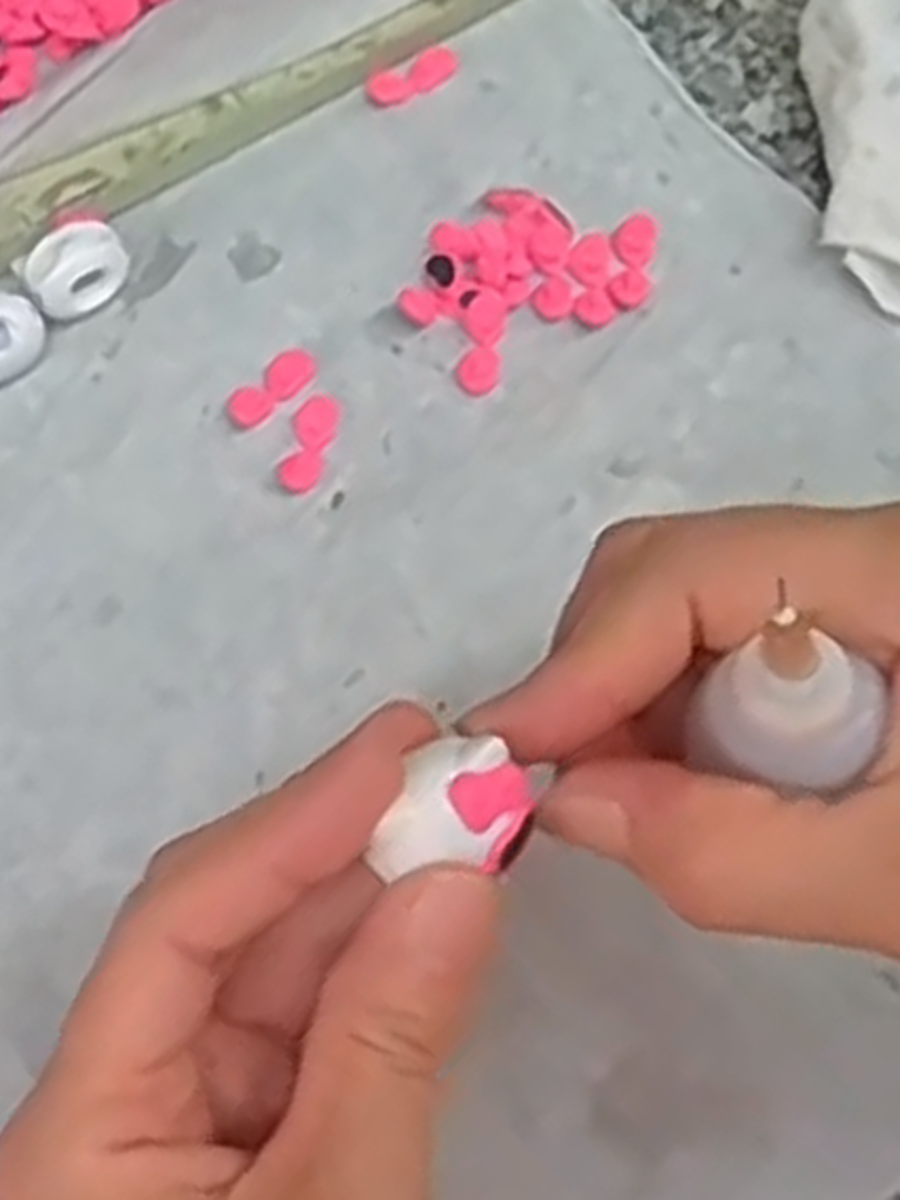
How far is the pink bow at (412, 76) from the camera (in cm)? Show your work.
Edges: (367, 98), (457, 56)
Real span: about 2.5 cm
Span in pixels = sqrt((457 - 367)^2 + (98 - 56)^2) = 99 px
Focal length: about 1560 px
Distance = focal length * real span / span in pixels = 1560 * 2.5 / 99 = 39.4 cm
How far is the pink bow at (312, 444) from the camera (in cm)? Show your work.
Edges: (324, 394), (293, 494)
Real span: about 2.5 cm
Span in pixels = sqrt((324 - 293)^2 + (494 - 394)^2) = 105 px
Distance = focal length * real span / span in pixels = 1560 * 2.5 / 105 = 37.1 cm
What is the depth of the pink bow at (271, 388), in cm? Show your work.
Edges: (230, 421), (310, 354)
Real span: about 2.5 cm
Span in pixels = sqrt((310 - 230)^2 + (421 - 354)^2) = 104 px
Distance = focal length * real span / span in pixels = 1560 * 2.5 / 104 = 37.5 cm
